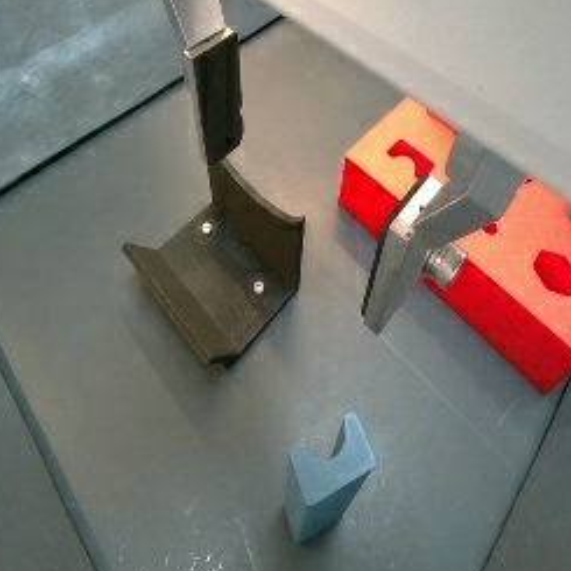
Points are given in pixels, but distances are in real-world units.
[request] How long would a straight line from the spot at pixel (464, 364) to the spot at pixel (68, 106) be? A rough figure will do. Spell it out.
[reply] forty-seven centimetres
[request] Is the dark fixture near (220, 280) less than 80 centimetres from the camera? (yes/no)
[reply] yes
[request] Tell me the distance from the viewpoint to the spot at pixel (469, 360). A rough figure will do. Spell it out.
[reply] thirty-two centimetres
